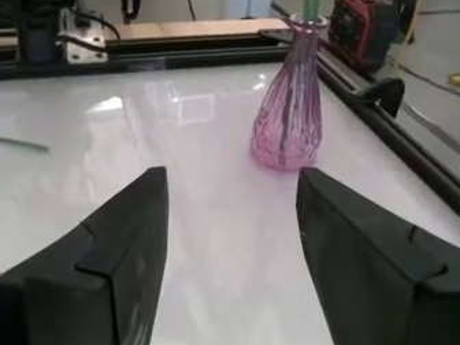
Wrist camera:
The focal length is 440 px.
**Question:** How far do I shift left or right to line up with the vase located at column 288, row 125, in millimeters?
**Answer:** Right 80 millimeters

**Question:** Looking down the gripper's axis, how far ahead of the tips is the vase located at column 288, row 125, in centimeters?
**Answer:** 30.3 centimeters

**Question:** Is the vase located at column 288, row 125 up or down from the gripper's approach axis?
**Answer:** Down

